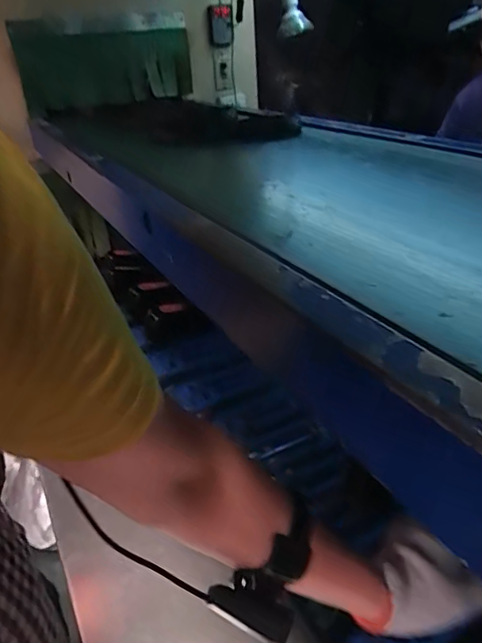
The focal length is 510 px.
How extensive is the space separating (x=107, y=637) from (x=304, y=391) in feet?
1.342

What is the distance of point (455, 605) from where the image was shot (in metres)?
0.446

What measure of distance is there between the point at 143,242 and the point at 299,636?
19.11 inches

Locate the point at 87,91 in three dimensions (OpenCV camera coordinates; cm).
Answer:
(-41.6, -62.4, 138.5)

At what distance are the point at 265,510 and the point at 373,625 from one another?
0.157 metres

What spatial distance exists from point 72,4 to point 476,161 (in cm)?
126.0

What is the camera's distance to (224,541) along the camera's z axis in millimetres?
401

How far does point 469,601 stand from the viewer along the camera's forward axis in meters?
0.447

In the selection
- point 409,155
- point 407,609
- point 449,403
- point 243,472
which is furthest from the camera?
point 409,155

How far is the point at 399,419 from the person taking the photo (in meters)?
0.270

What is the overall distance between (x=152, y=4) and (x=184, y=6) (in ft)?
0.295

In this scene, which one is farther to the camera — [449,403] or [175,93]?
[175,93]

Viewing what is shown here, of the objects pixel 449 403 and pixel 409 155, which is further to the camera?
pixel 409 155

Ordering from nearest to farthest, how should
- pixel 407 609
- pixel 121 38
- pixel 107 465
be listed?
1. pixel 107 465
2. pixel 407 609
3. pixel 121 38

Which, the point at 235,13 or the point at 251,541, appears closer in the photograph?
the point at 251,541

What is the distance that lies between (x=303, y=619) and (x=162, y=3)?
1521 mm

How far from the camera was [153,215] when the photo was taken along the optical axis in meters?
0.577

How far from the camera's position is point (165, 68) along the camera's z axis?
1403 mm

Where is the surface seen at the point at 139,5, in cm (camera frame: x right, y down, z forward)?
(-28.2, -88.4, 142.6)

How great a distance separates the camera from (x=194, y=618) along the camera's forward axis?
580 mm

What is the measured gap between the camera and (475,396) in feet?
0.827

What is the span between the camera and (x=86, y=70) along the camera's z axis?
4.511 feet

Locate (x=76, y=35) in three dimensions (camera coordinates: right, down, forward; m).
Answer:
(-0.438, -0.761, 1.358)
